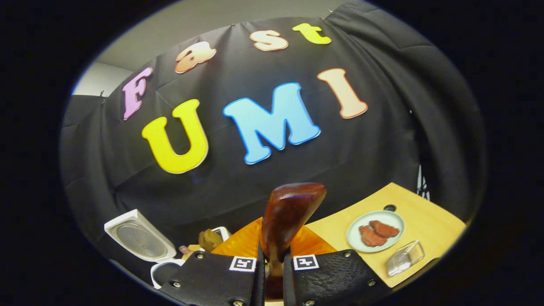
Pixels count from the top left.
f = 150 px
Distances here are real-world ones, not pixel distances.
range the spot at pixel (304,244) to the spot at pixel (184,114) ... 64 centimeters.
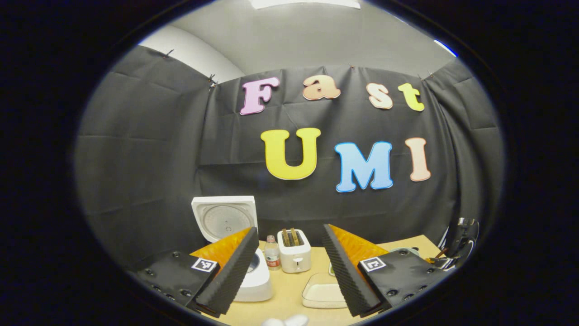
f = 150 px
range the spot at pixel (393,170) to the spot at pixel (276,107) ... 94 centimeters.
